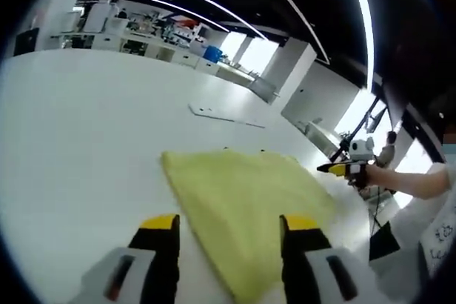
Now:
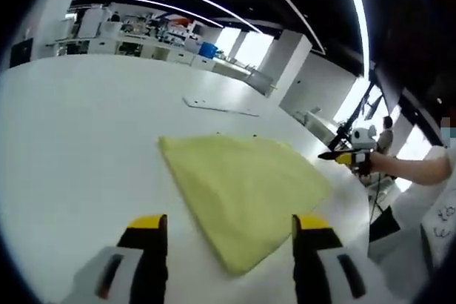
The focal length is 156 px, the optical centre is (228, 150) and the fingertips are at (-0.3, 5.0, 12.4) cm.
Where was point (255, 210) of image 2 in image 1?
[260, 233]
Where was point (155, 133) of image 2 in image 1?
[157, 146]
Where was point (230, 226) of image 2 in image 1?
[236, 253]
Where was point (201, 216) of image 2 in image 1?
[205, 241]
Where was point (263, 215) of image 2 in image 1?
[268, 238]
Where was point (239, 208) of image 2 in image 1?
[245, 233]
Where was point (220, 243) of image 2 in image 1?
[226, 270]
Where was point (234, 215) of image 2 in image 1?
[239, 238]
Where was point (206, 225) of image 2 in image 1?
[211, 252]
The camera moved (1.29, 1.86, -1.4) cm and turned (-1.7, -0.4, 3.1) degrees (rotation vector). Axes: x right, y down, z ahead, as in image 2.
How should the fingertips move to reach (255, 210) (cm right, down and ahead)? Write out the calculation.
Same point in image 1: (260, 233)
Lens distortion: too large to triangulate
Estimated depth ≈ 19.2 cm
Right of the camera ≈ 3.5 cm
Down from the camera ≈ 7.9 cm
From the fingertips = (right, down, depth) − fingertips = (3.5, 7.9, 19.2) − (-0.3, 5.0, 12.4) = (3.8, 2.9, 6.8) cm
Between the fingers? no
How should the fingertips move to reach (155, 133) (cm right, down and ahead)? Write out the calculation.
Same point in image 1: (157, 146)
Lens distortion: too large to triangulate
Estimated depth ≈ 23.8 cm
Right of the camera ≈ -12.2 cm
Down from the camera ≈ -2.8 cm
From the fingertips = (right, down, depth) − fingertips = (-12.2, -2.8, 23.8) − (-0.3, 5.0, 12.4) = (-11.9, -7.8, 11.4) cm
Between the fingers? no
